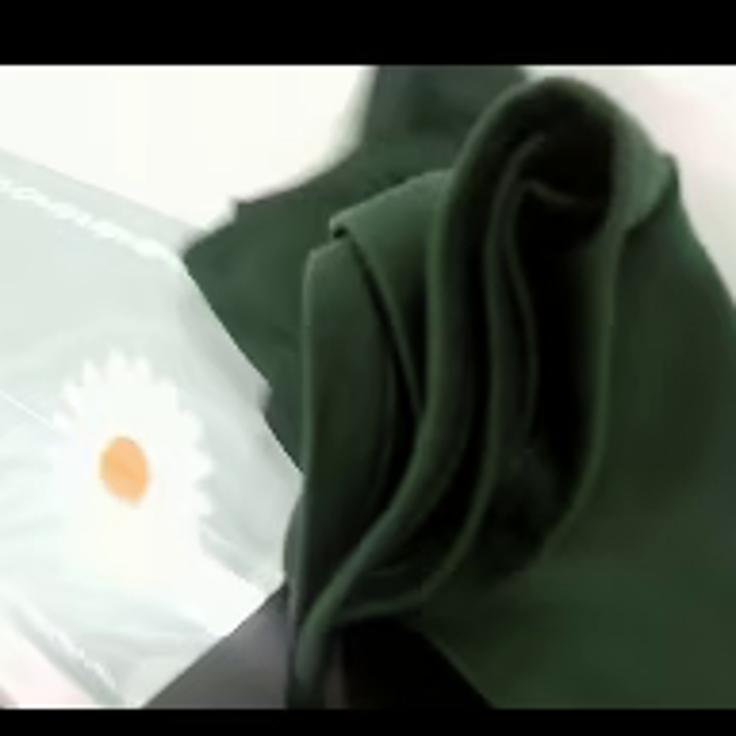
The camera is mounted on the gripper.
<question>Using depth, how far is point [143, 277] from point [346, 197]? Tell me briefly.</question>
<answer>roughly 13.3 centimeters</answer>
<question>If I drew a straight line from point [212, 189] to point [105, 645], how long would it be? Tell me briefly.</question>
<answer>26.3 centimeters</answer>
<question>Point [231, 262] is less than 30 centimeters from camera, true? Return a boolean.</question>
<answer>False</answer>
<question>How far away from the viewer does point [105, 645] sit? Tell me briefly.</question>
<answer>Estimated at 48.4 centimeters.</answer>
